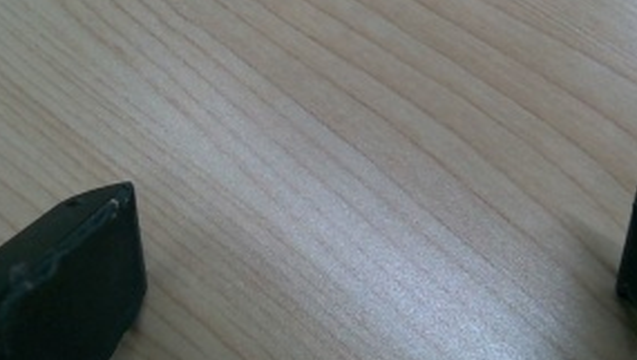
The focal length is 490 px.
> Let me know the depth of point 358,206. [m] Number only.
0.105
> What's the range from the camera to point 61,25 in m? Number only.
0.130
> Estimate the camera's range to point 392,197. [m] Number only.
0.106
